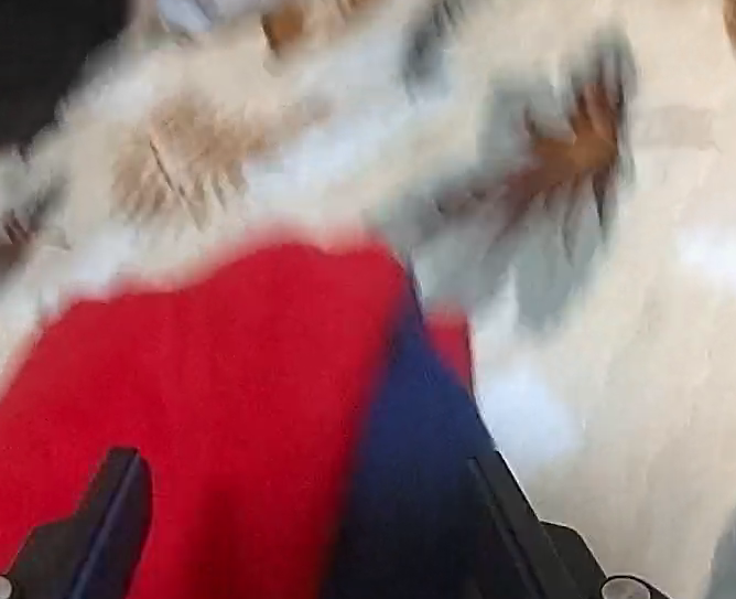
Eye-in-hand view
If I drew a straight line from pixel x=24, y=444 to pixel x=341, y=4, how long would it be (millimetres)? about 348 millimetres
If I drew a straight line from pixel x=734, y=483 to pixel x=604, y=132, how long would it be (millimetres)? about 159 millimetres
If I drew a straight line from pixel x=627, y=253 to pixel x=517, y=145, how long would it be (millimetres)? about 82 millimetres
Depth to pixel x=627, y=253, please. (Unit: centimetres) about 23.2 centimetres
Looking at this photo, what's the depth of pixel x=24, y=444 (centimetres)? about 21.1 centimetres
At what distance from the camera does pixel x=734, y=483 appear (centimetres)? about 16.3 centimetres
